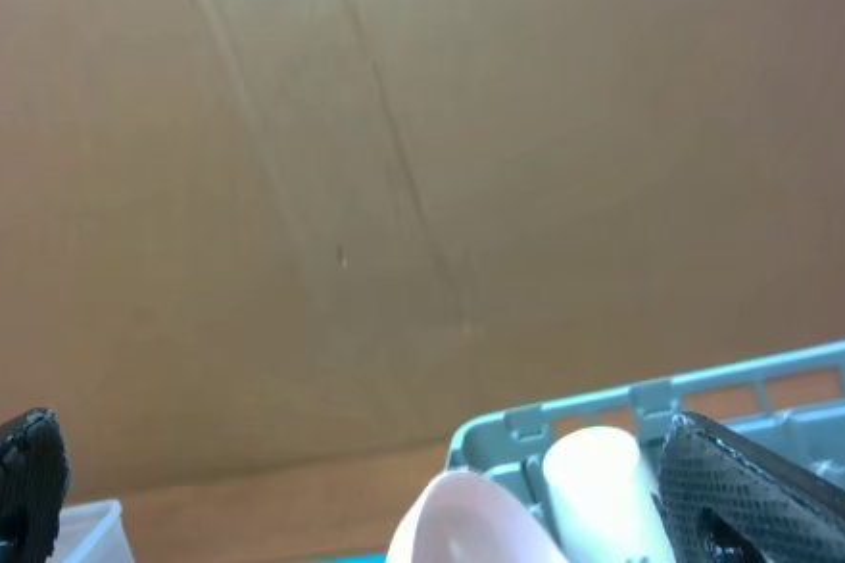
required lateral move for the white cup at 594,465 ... right
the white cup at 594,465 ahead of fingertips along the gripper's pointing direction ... 0.20 m
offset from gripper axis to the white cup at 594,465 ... right 0.13 m, down 0.21 m
